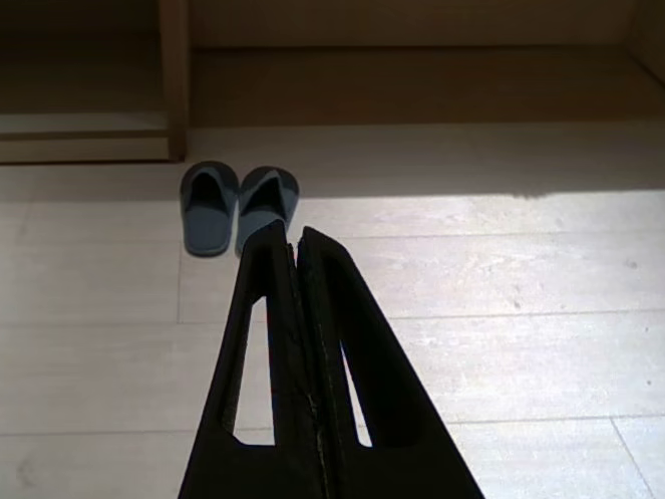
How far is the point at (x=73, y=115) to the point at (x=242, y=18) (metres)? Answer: about 0.59 m
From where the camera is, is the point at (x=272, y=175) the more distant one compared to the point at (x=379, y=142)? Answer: no
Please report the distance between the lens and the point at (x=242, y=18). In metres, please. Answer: about 1.66 m
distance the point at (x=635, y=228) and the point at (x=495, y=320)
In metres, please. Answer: about 0.40 m
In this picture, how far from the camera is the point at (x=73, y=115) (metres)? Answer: about 1.26 m
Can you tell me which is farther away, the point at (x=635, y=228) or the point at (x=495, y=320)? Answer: the point at (x=635, y=228)
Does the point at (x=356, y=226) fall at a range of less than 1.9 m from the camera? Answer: yes
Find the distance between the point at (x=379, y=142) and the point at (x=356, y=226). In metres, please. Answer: about 0.30 m
